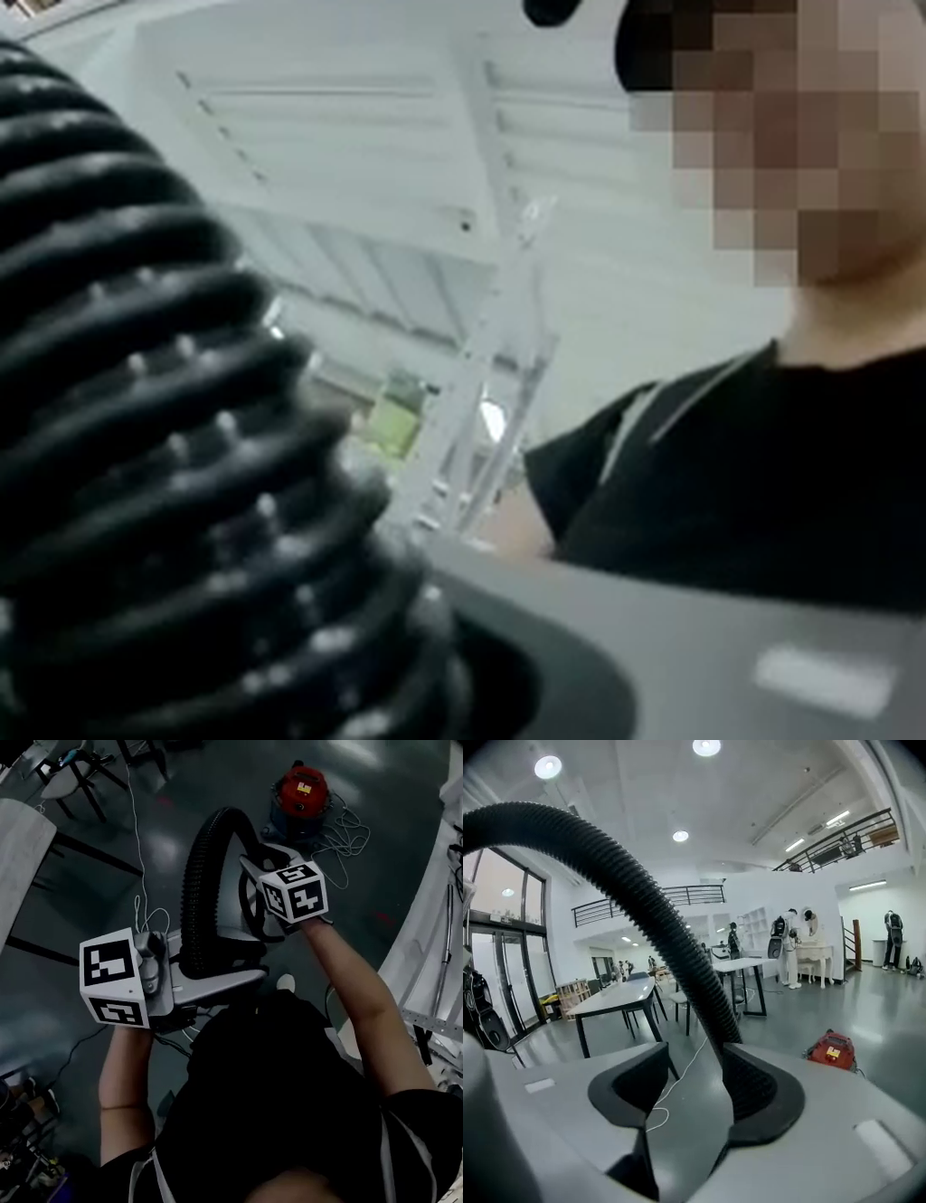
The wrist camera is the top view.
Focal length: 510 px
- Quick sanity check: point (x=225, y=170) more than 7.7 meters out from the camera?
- no
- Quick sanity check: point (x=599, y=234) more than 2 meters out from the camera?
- yes
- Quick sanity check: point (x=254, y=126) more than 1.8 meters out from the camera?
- yes
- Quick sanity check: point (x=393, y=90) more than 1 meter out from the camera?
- yes
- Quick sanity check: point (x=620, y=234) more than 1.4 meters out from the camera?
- yes
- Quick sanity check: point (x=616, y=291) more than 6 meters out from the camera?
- no
